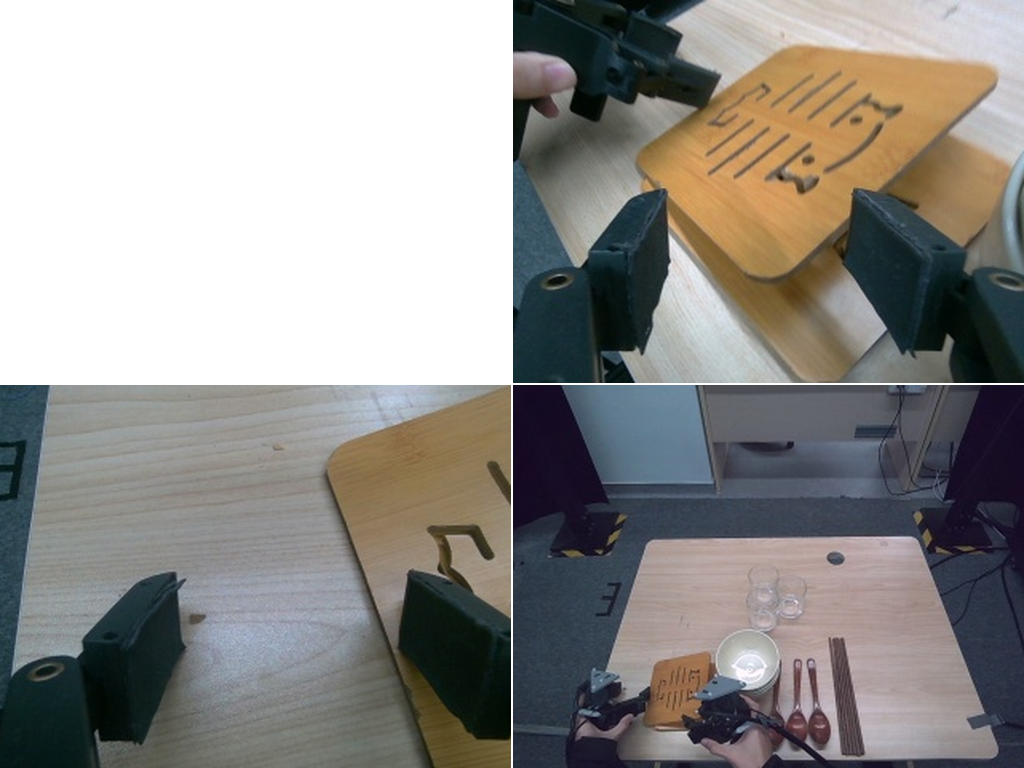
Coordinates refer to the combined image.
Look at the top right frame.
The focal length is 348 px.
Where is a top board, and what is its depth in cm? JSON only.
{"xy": [815, 152], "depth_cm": 15.5}
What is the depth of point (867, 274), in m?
0.087
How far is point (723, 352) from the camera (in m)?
0.155
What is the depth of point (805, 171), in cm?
14.9
